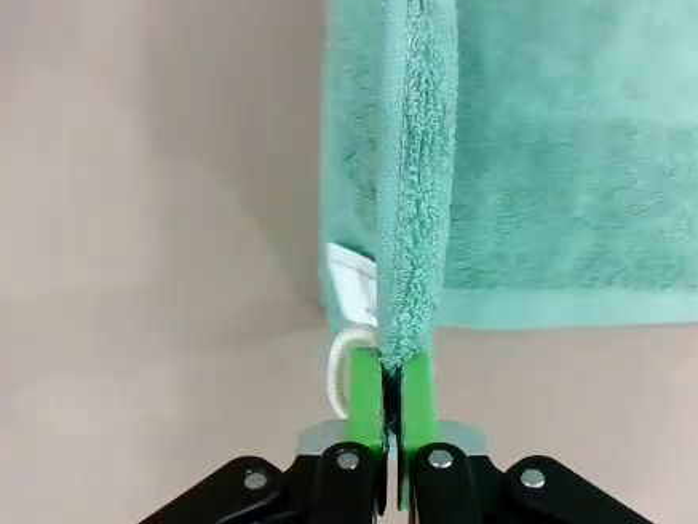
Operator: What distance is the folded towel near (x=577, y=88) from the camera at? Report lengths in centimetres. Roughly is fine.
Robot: about 22 centimeters
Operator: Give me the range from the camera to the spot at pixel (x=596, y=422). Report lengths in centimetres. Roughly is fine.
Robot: about 29 centimeters
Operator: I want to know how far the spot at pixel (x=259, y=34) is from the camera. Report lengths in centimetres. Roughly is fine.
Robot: about 20 centimeters
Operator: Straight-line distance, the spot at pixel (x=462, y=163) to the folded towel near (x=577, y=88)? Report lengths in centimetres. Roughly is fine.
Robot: about 6 centimeters
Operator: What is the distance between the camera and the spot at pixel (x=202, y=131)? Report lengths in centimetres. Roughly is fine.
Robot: about 21 centimeters
